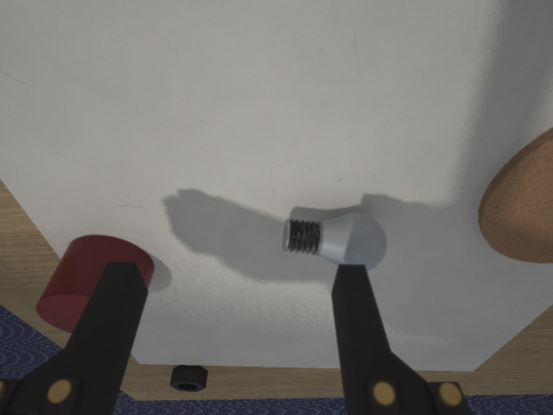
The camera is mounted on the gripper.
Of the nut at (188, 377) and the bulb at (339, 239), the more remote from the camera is the nut.
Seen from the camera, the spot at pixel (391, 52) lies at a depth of 10.0 centimetres.
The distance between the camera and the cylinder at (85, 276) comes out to 14.7 centimetres.
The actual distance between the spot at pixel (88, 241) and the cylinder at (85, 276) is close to 1.9 centimetres.
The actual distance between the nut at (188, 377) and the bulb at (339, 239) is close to 21.4 centimetres.
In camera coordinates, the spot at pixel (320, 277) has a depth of 18.6 centimetres.
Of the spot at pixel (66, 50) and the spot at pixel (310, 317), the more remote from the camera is the spot at pixel (310, 317).
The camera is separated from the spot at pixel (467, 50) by 9.9 centimetres.
